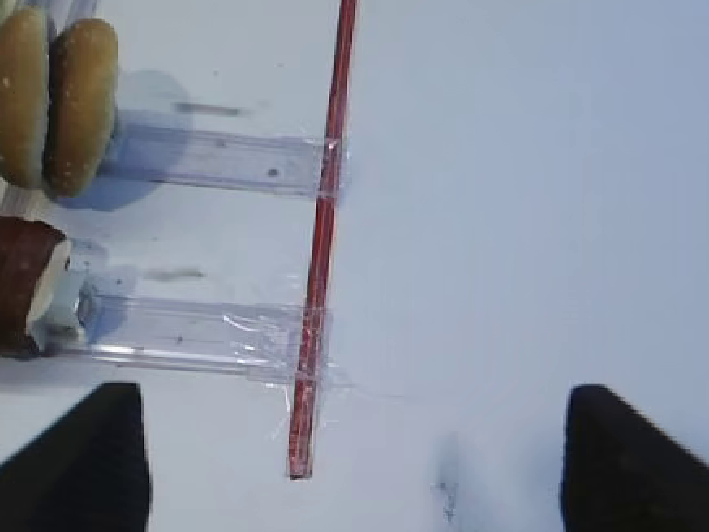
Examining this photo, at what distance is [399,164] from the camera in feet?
1.512

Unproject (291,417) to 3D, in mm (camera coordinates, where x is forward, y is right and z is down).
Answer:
(387, -31, 73)

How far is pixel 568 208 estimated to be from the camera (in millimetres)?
456

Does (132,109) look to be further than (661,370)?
Yes

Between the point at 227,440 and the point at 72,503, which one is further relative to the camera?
the point at 227,440

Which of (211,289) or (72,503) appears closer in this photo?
(72,503)

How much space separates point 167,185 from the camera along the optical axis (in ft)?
1.451

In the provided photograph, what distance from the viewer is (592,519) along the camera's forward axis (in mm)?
108

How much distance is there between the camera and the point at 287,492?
14.62 inches

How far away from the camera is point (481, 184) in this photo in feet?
1.506

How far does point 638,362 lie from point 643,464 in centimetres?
34.2

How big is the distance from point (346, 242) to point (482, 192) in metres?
0.087

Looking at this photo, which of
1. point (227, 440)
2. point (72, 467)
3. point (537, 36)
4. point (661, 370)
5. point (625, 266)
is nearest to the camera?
point (72, 467)

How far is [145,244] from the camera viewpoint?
424mm

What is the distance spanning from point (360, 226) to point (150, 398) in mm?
143

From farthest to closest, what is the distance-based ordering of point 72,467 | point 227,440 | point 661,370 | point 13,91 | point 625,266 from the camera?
point 625,266 → point 661,370 → point 227,440 → point 13,91 → point 72,467

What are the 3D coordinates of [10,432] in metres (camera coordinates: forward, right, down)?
(0.374, -0.159, 0.077)

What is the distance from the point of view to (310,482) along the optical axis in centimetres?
37.4

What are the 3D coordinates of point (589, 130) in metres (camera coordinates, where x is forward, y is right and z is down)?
(0.483, 0.144, -0.083)

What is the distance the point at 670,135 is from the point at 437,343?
0.208 meters

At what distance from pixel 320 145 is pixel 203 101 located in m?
0.076

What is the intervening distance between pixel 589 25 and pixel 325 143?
205mm

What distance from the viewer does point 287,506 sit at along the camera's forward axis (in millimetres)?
368
